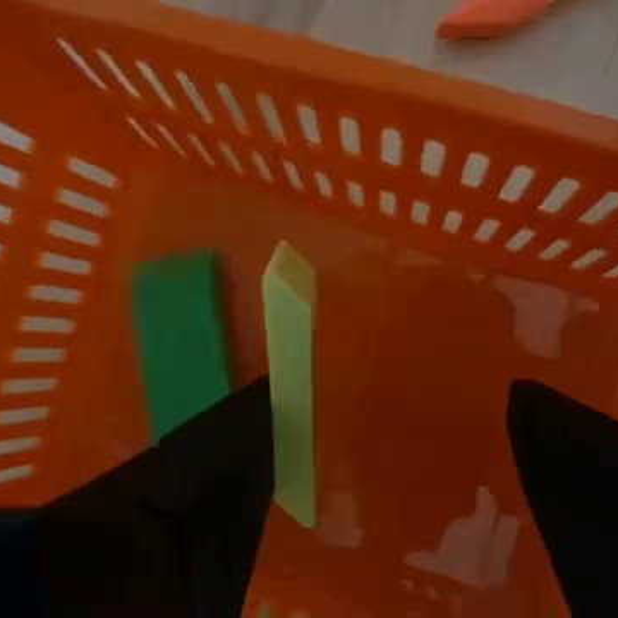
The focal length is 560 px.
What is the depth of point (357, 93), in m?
0.08
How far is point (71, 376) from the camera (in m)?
0.13
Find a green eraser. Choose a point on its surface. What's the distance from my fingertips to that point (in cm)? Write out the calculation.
Where the fingertips would meet: pixel (406, 410), depth ≈ 11.0 cm
Green eraser: pixel (177, 299), depth ≈ 12.5 cm
Ahead = object depth − fingertip depth = 12.5 − 11.0 = 1.5 cm
Right of the fingertips ≈ -5.0 cm
Down from the fingertips ≈ -2.2 cm
Straight-line distance = √(ahead² + right² + down²) = √(1.5² + (-5.0)² + (-2.2)²) = 5.7 cm
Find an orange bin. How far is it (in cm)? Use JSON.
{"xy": [541, 242], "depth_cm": 11.0}
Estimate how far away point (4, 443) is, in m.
0.12
